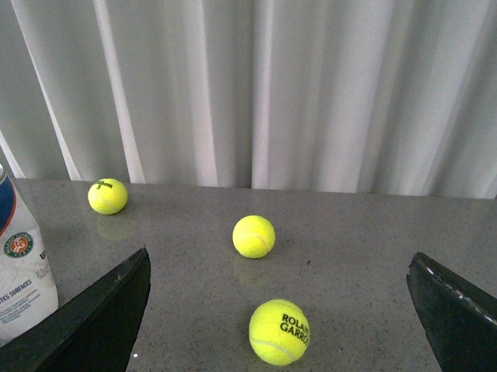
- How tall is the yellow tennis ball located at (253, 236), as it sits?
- It stands 6.2 centimetres high.
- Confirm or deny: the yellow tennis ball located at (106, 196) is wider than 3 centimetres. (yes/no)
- yes
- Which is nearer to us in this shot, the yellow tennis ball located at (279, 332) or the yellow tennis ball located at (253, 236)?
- Pretty sure it's the yellow tennis ball located at (279, 332).
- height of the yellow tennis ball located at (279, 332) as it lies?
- It's 6.5 centimetres tall.
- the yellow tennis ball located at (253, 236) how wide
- I'd estimate 6.7 centimetres.
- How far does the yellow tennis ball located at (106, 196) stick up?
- It stands 6.4 centimetres high.
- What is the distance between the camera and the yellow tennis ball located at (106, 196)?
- It's about 56.4 centimetres away.
